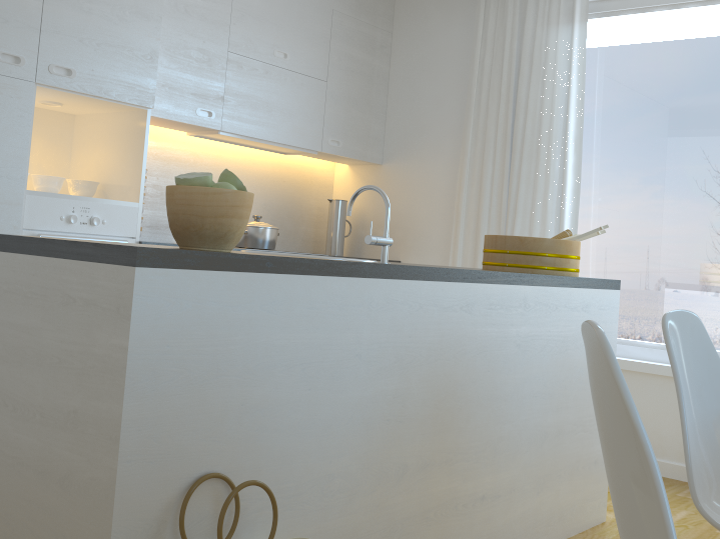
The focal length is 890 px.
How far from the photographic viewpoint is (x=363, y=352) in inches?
90.0

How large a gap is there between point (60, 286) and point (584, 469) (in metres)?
2.26

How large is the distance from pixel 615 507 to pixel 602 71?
396 centimetres

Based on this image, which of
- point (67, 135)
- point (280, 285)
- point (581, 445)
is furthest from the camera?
point (67, 135)

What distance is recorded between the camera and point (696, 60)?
178 inches

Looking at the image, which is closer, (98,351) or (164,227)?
(98,351)

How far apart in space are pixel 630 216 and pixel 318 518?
3.08 meters

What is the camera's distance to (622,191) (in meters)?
4.75

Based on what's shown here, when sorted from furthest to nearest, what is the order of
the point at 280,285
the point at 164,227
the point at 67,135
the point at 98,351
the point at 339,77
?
the point at 339,77 → the point at 164,227 → the point at 67,135 → the point at 280,285 → the point at 98,351

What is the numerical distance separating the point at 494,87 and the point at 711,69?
1.16 metres

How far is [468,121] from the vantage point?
5156mm

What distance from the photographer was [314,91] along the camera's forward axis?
16.6 feet

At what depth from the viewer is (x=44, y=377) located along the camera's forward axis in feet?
6.12

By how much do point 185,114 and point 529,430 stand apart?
2.32 metres

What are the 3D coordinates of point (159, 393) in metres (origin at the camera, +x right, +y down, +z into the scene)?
(-0.40, 0.25, 1.77)

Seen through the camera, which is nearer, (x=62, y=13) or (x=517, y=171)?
(x=62, y=13)

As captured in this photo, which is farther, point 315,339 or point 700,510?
point 315,339

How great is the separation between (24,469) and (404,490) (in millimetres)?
1029

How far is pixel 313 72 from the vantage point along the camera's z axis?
16.5 ft

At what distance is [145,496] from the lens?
1.76 m

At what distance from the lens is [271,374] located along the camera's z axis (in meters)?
2.02

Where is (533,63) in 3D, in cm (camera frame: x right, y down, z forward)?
(96, -115, 489)

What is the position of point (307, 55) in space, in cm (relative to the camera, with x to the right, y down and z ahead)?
(-30, -122, 499)
